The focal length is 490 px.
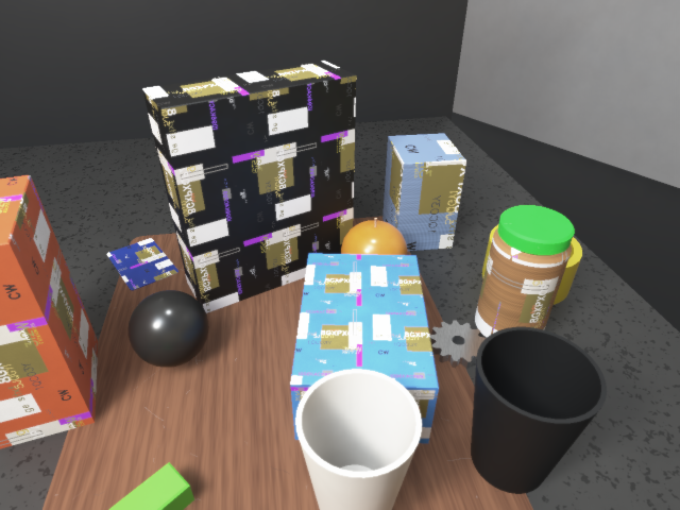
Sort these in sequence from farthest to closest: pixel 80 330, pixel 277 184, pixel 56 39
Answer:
pixel 56 39, pixel 277 184, pixel 80 330

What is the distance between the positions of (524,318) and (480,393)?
0.140 meters

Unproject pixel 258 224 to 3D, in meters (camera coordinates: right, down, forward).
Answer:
(-0.078, -0.029, 0.468)

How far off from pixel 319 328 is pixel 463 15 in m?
0.705

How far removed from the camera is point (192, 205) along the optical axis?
421 mm

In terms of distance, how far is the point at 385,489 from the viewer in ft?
0.899

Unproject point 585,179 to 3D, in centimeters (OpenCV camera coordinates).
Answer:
(123.3, -38.1, 244.3)

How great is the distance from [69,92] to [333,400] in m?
0.735

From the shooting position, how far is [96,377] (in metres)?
0.422

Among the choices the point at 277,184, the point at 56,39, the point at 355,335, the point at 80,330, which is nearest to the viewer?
the point at 355,335

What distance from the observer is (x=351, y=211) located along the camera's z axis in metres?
0.524

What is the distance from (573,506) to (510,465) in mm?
62

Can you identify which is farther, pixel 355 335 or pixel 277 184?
pixel 277 184

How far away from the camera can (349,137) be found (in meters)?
0.473

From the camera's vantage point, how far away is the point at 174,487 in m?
0.323

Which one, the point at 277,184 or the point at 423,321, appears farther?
the point at 277,184

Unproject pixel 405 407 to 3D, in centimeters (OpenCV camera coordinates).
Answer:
(4.0, 9.4, 30.1)

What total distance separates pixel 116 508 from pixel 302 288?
0.875ft

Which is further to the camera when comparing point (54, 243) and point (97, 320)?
point (97, 320)

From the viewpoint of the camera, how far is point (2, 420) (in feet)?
1.160

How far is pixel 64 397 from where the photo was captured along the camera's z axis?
362 mm

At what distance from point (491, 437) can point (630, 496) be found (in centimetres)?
12.0

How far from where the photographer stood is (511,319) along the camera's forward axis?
429 millimetres
